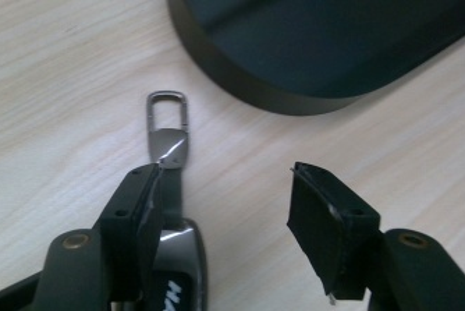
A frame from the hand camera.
required jaw opening for the metal clip = 2.1 centimeters
the metal clip major axis length = 4.2 centimeters
